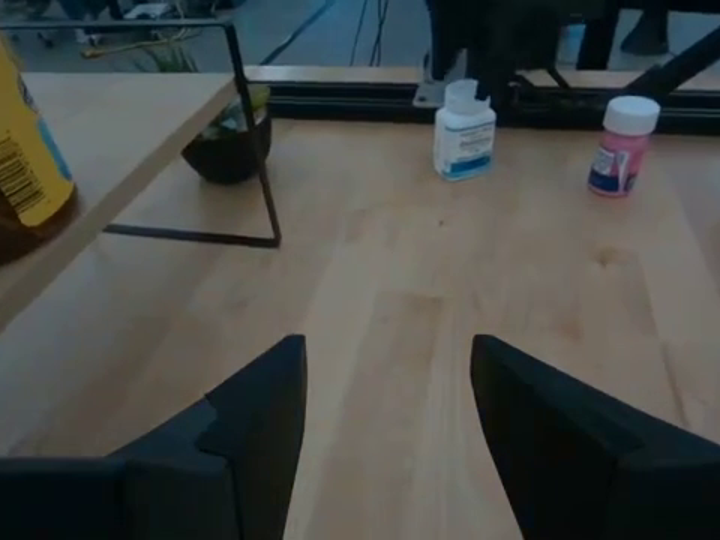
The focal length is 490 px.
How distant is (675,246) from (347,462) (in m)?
0.304

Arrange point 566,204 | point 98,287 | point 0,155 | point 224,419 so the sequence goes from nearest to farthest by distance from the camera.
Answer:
point 224,419
point 0,155
point 98,287
point 566,204

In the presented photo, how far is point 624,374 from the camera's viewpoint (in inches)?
11.75

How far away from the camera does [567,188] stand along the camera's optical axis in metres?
0.453

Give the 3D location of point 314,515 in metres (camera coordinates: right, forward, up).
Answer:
(-0.024, 0.246, -0.125)

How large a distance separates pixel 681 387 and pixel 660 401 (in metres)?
0.018

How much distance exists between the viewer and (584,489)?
6.5cm

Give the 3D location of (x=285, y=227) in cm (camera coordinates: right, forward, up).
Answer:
(-6.7, 43.6, 3.8)

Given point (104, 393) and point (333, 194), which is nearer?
point (104, 393)

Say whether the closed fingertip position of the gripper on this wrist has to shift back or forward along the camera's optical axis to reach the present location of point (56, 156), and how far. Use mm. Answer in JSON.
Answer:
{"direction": "forward", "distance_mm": 82}

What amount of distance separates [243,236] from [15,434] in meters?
0.219

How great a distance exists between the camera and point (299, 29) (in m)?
3.731

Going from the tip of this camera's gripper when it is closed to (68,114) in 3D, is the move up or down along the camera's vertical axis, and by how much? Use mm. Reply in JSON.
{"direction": "up", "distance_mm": 114}

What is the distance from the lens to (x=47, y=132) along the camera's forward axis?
18.6cm

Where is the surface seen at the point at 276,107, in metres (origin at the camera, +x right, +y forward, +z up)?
(-0.106, 0.610, 0.205)

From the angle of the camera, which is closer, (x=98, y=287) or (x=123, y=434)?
(x=123, y=434)

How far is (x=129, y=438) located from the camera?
0.285 m

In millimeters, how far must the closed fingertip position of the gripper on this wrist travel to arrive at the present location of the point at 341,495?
174

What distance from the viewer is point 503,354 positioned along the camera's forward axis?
93 mm

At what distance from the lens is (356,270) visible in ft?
1.268

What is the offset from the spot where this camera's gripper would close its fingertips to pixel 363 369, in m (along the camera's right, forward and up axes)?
(-0.005, 0.203, -0.044)

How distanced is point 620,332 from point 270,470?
1.013 feet

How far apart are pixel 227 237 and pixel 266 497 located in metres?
0.372

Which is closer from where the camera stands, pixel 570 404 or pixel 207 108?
pixel 570 404

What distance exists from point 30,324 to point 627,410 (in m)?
0.414

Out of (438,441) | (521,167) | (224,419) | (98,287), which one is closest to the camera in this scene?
(224,419)

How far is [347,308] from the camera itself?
0.355 m
